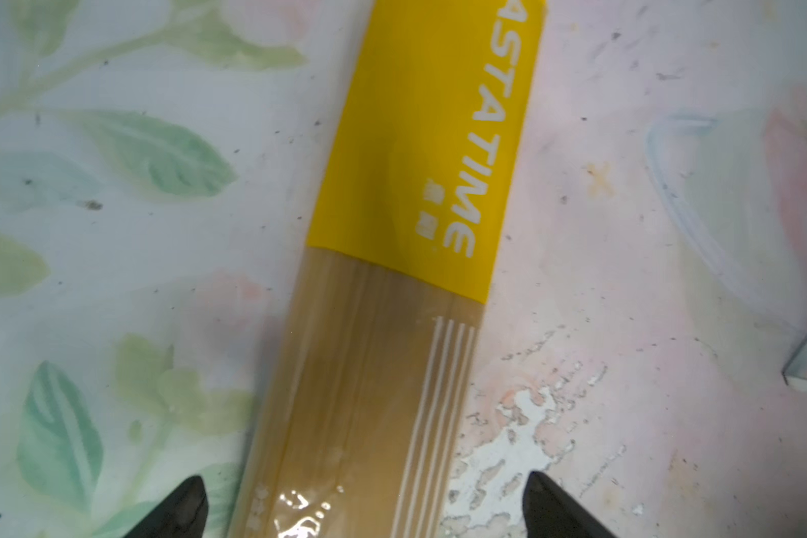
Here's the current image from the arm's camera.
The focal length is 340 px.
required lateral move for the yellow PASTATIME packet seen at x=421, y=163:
right
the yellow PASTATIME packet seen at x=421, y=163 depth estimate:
14 centimeters
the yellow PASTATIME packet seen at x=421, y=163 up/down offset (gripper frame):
up: 7 centimeters
